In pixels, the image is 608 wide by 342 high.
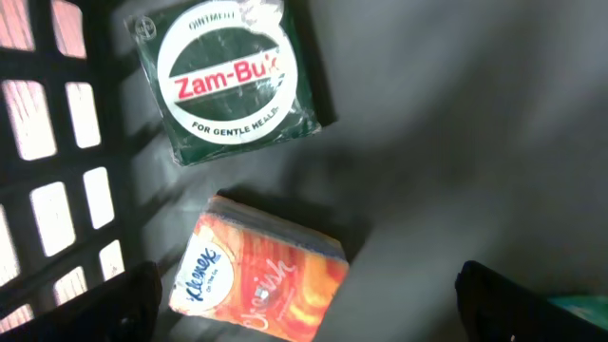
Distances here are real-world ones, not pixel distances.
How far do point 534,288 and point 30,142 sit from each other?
253 mm

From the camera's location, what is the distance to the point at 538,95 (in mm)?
154

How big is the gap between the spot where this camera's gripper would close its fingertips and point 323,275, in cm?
5.1

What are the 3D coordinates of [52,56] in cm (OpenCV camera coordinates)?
(-9.2, -4.2, 11.0)

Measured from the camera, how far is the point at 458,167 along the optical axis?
162 mm

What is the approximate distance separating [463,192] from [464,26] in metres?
0.083

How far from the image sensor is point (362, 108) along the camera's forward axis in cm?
15.2

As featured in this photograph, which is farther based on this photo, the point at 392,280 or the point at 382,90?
the point at 392,280

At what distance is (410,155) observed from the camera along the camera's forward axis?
0.159m

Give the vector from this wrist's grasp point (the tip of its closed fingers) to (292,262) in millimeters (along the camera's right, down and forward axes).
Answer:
(-6, 8, 45)

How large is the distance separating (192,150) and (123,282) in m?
0.063

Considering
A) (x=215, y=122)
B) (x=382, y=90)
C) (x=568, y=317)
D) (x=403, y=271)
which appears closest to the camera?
(x=568, y=317)

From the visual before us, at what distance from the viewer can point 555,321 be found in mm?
61

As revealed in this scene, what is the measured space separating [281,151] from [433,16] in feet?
0.315

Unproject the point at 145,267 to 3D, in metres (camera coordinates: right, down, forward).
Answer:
(-0.047, 0.028, 0.089)

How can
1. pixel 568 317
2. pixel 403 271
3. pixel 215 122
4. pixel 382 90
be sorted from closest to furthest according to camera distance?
pixel 568 317 → pixel 215 122 → pixel 382 90 → pixel 403 271

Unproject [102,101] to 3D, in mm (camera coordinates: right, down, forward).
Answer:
(-90, -31, 135)

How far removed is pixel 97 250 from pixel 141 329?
63 mm

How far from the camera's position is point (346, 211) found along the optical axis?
165mm

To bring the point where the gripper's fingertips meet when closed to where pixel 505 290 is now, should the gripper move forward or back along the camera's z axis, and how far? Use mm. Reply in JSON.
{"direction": "back", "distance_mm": 21}

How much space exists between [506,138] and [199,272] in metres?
0.166

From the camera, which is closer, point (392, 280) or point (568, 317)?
point (568, 317)

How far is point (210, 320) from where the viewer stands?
17.7cm

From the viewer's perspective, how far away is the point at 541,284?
0.592 feet

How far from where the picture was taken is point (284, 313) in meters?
0.146

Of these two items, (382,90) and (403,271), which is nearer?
(382,90)

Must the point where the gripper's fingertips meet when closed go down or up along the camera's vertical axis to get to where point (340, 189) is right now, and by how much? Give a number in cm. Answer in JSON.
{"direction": "up", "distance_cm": 2.4}
